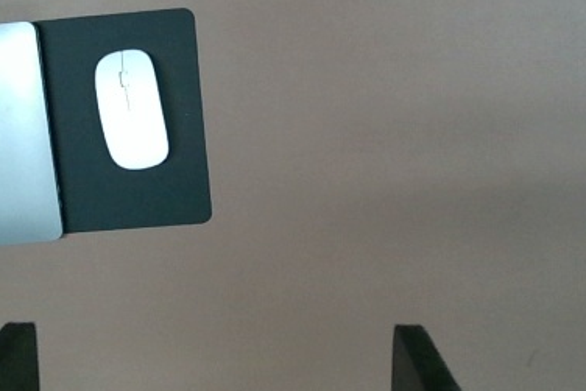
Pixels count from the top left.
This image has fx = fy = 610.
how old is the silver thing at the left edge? Can't tell its age from the photo.
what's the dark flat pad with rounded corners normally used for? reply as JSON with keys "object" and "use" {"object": "mouse pad", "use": "giving a computer mouse a smooth surface to slide on"}
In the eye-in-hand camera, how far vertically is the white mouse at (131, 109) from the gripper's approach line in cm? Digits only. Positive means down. -4.4
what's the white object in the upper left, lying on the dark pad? It's a computer mouse.
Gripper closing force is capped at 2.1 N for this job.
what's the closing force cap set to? The closing force cap is 2.1 N.
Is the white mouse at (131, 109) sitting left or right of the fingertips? left
